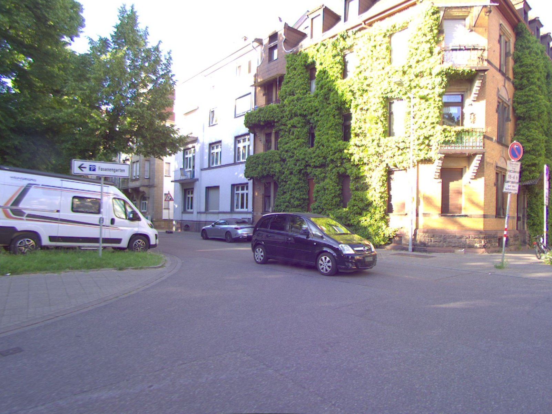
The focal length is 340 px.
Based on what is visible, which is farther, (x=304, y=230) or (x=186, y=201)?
(x=186, y=201)

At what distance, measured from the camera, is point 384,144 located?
1687cm

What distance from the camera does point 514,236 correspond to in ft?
61.1

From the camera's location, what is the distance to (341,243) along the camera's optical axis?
882 centimetres

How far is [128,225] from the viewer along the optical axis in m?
12.2

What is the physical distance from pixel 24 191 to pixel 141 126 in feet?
24.1

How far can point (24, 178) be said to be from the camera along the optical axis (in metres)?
10.0

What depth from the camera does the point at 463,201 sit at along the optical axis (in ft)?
51.6

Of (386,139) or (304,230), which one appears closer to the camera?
(304,230)

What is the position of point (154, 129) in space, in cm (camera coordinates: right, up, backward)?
(-568, 346, -1573)

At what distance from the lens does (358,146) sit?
17945 mm

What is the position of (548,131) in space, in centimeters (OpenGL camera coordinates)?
(1751, 465, -2237)

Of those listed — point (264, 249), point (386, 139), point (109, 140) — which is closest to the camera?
point (264, 249)

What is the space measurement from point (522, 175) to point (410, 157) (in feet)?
24.0

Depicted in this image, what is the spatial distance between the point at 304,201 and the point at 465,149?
9142 millimetres

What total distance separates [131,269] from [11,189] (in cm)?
454

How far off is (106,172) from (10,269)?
338 cm

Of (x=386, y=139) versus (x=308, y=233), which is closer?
(x=308, y=233)

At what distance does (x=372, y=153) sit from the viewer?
56.2 feet

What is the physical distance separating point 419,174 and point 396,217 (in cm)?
222

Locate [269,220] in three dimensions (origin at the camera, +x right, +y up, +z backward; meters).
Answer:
(-0.19, -0.40, -10.68)

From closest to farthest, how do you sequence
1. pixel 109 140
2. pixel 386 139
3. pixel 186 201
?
pixel 109 140 → pixel 386 139 → pixel 186 201

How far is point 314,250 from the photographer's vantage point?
9138mm
